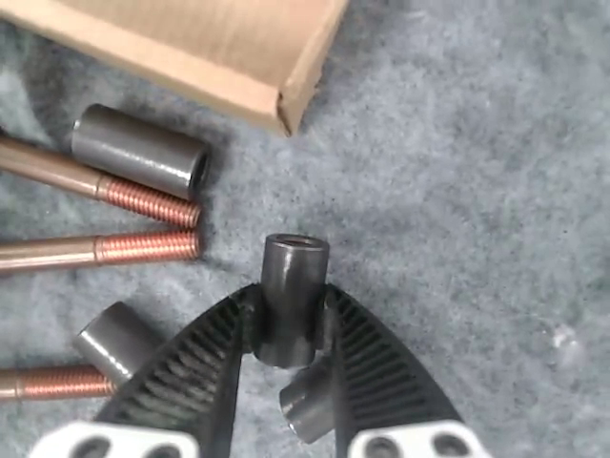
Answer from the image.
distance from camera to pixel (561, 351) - 139 mm.
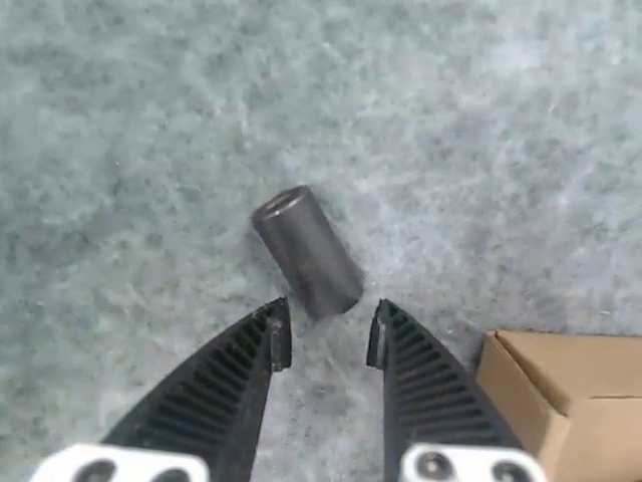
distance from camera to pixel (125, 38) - 119 mm.
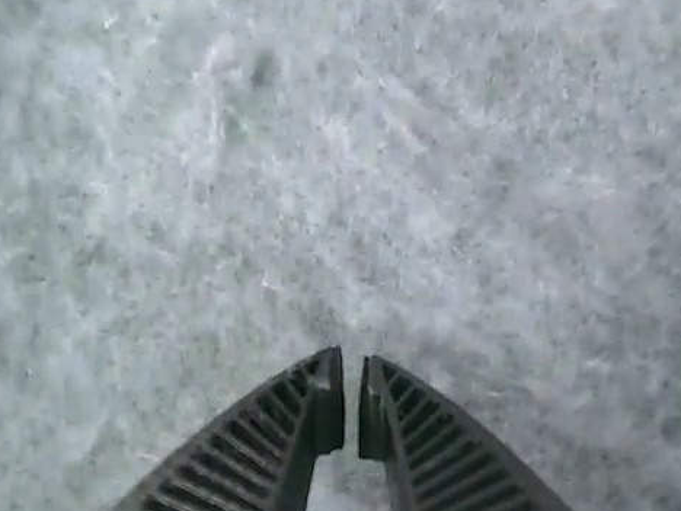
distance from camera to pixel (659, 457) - 137 mm.
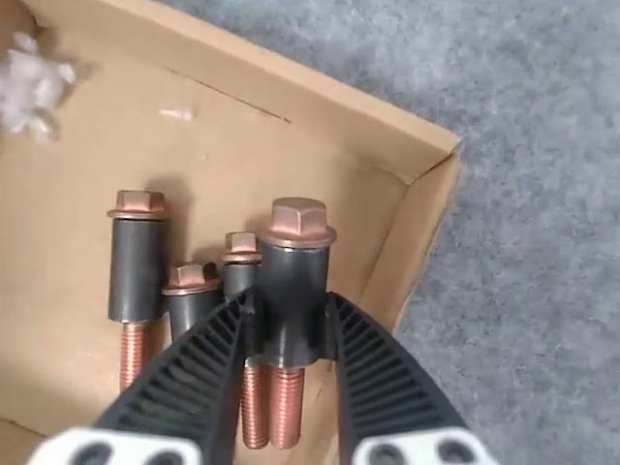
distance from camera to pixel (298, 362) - 124 mm.
